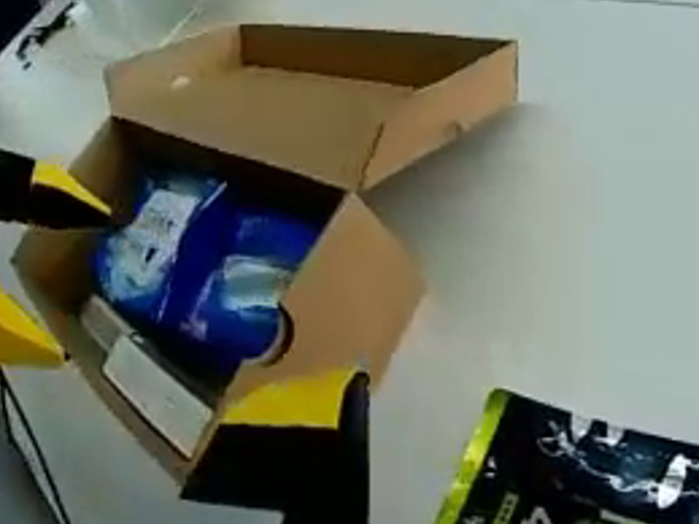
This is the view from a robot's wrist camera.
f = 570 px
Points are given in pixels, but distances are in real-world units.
I'm wondering how far the spot at (686, 376) is from the spot at (600, 141).
6.2 in
Find the depth of the spot at (101, 82).
30.7 in
Need the closer of the spot at (686, 376) and the spot at (600, 141) to the camera.
the spot at (686, 376)
